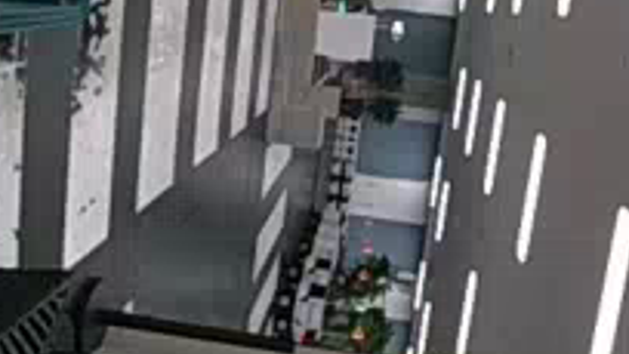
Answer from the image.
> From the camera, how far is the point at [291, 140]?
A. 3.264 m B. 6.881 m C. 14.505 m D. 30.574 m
B.
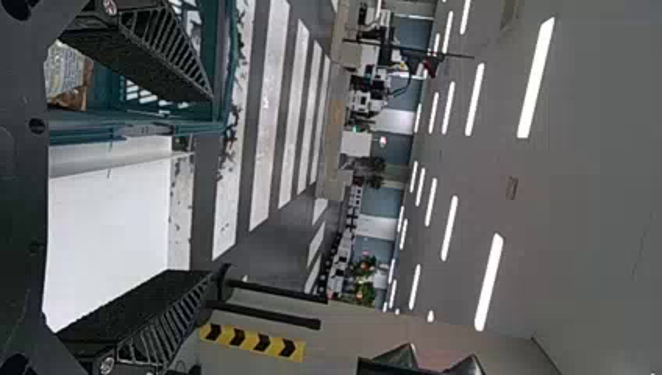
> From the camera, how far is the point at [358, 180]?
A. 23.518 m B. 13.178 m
B.
